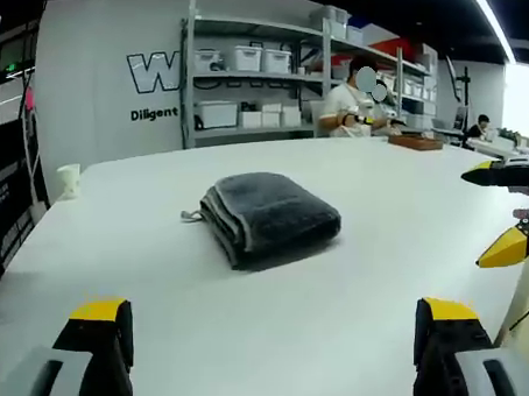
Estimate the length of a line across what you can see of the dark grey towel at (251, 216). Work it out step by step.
True size: about 16.4 cm
Opposite edges: (211, 228), (317, 197)
Size in pixels = sqrt((317 - 211)^2 + (228 - 197)^2) = 110 px
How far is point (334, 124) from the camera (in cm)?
166.0
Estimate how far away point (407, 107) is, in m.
3.94
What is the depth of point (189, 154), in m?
1.00
